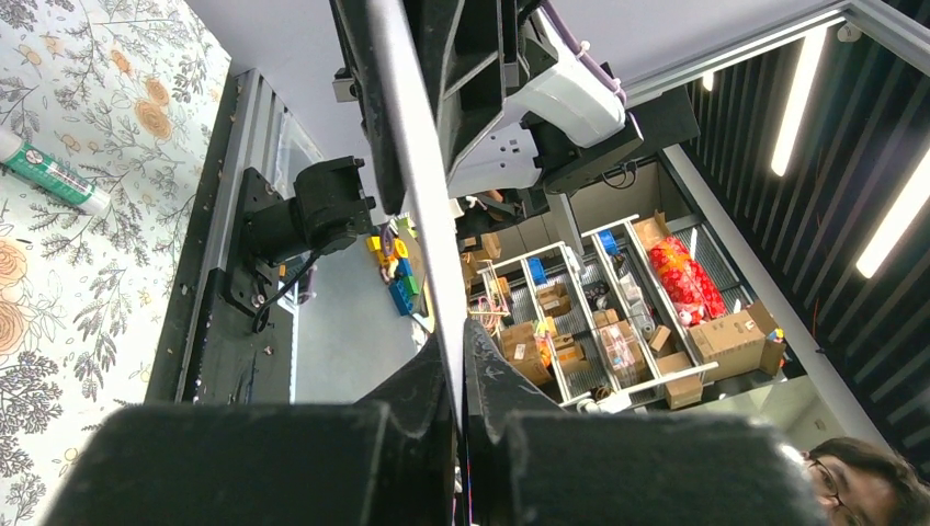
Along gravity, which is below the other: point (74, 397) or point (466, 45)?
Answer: point (74, 397)
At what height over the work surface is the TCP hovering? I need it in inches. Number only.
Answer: 10.8
